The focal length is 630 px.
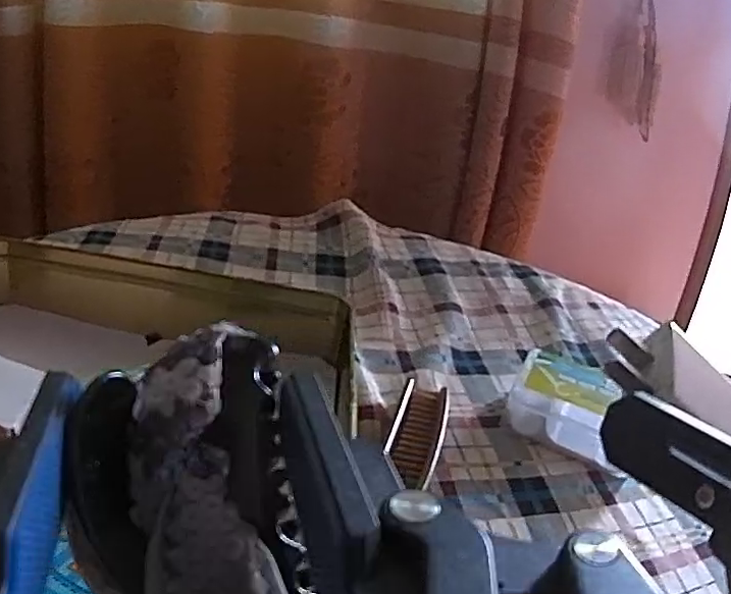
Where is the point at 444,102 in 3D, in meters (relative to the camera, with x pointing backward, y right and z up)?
(-0.708, 0.100, 0.222)

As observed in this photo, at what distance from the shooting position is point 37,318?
0.969 feet

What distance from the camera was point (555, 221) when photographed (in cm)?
94.9

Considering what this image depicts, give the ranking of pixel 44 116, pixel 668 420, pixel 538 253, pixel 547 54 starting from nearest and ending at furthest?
pixel 668 420 < pixel 44 116 < pixel 547 54 < pixel 538 253

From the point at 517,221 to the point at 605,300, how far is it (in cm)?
30.8

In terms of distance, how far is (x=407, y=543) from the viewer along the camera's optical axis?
0.08 meters

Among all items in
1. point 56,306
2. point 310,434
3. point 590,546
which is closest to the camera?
point 590,546

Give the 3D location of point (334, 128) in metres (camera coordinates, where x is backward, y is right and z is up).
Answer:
(-0.681, -0.030, 0.186)

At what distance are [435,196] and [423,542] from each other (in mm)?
700

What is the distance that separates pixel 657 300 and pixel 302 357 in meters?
0.99

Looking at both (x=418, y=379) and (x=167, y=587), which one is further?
(x=418, y=379)

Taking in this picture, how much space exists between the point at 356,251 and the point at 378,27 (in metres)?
0.37

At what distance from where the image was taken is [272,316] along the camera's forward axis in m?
0.31

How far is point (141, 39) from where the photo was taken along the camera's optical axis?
24.06 inches

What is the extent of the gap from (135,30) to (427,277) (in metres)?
0.43

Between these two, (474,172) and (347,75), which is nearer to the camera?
(347,75)

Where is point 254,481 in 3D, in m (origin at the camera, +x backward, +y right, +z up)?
(-0.105, -0.018, -0.032)

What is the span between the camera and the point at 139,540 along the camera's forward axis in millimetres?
101

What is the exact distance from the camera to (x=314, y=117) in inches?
26.48

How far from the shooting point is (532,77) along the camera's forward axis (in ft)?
2.24

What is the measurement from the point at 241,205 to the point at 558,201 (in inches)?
19.66

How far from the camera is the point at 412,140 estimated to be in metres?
0.74

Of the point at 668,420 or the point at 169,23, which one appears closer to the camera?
the point at 668,420
